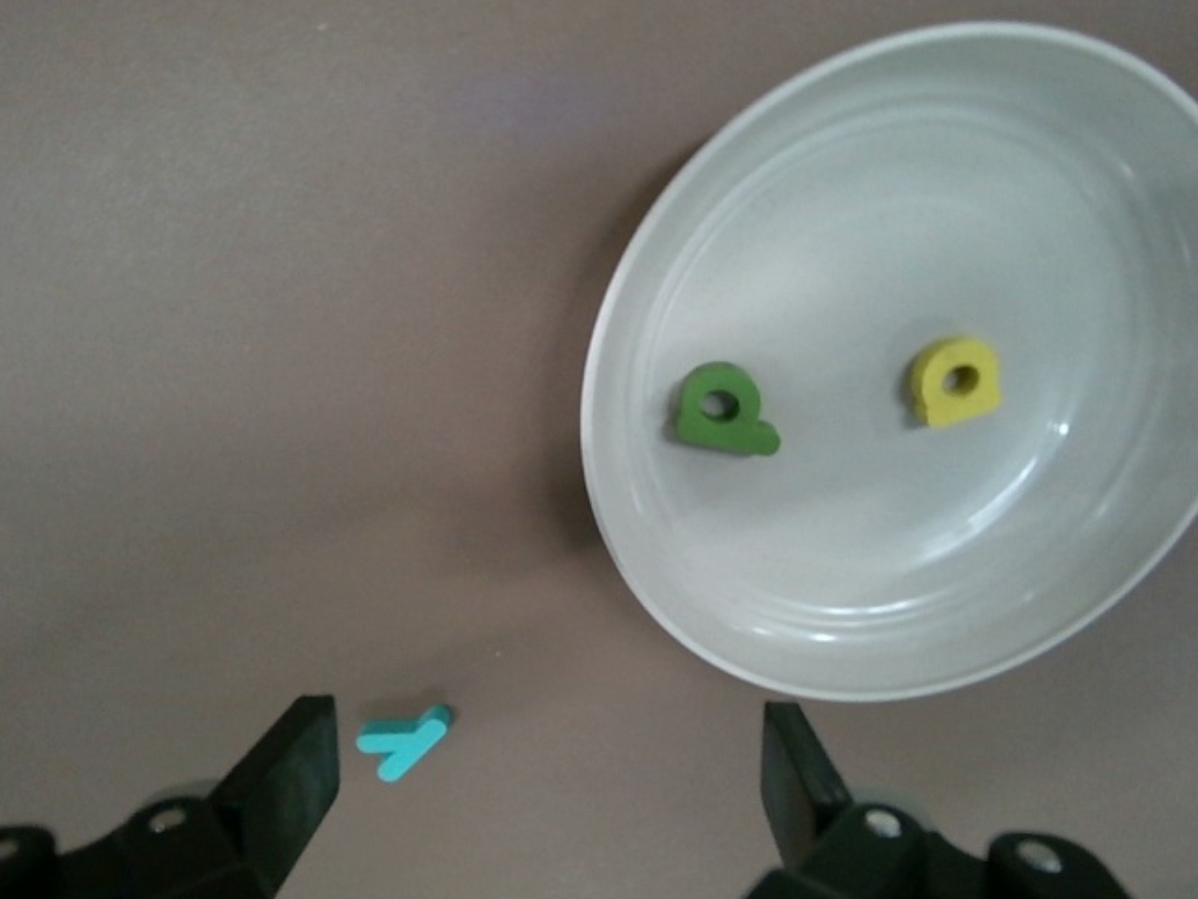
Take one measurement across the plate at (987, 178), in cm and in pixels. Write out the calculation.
Real size ~ 19.6 cm
Opposite edges: (890, 38), (890, 697)
Size in pixels = 697 - 38 = 659 px
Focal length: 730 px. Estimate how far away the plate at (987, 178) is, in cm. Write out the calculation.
Depth = focal length * real size / size in pixels = 730 * 19.6 / 659 = 21.7 cm
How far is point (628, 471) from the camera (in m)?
0.219
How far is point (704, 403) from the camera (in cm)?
22.1
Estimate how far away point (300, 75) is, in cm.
18.6
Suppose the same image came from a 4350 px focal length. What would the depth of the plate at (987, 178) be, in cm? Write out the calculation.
Depth = focal length * real size / size in pixels = 4350 * 19.6 / 659 = 129.4 cm
